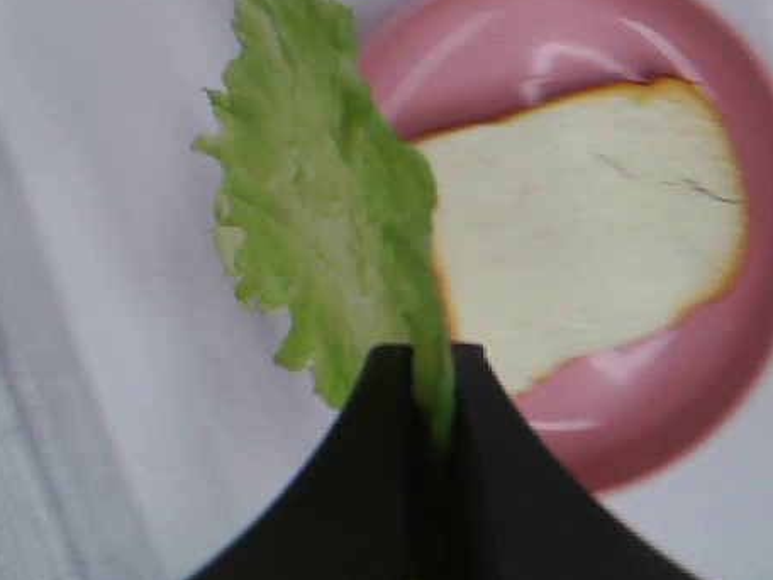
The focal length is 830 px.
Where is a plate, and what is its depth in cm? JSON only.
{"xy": [516, 34], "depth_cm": 33.6}
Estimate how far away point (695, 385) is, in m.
0.341
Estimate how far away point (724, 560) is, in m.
0.358
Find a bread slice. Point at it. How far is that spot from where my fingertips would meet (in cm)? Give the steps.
Where the fingertips would meet: pixel (419, 404), depth ≈ 12.1 cm
Bread slice: pixel (590, 221), depth ≈ 31.9 cm
Ahead = object depth - fingertip depth = 31.9 - 12.1 = 19.8 cm
Right of the fingertips ≈ 6.5 cm
Down from the fingertips ≈ -1.8 cm
Straight-line distance = sqrt(ahead^2 + right^2 + down^2) = sqrt(19.8^2 + 6.5^2 + (-1.8)^2) = 20.9 cm
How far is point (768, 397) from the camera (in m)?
0.368
